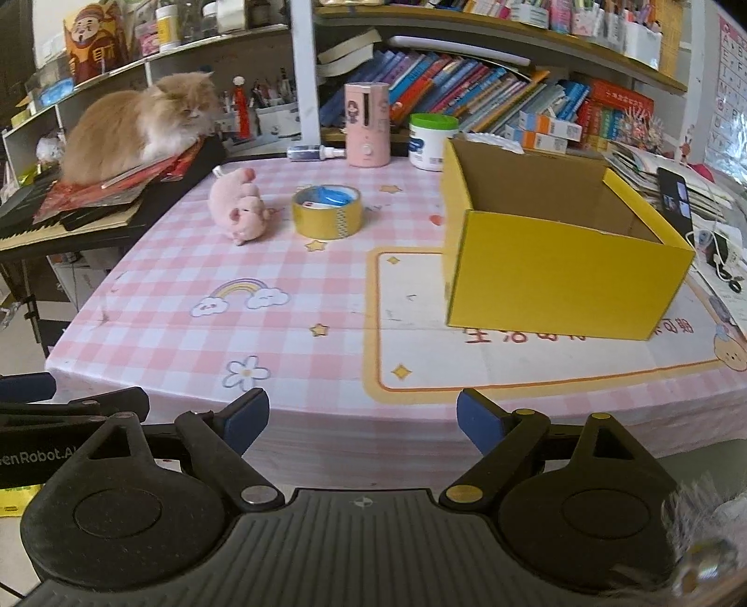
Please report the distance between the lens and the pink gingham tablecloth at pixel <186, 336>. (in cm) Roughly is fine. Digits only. 30
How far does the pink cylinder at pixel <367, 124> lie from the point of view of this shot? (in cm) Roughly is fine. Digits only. 56
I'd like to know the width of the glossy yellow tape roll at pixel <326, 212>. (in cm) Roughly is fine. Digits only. 9
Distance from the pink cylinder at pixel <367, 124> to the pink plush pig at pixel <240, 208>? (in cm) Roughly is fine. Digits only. 30
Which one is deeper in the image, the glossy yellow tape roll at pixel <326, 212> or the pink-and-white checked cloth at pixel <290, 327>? glossy yellow tape roll
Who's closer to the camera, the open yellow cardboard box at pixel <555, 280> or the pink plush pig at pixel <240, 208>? open yellow cardboard box
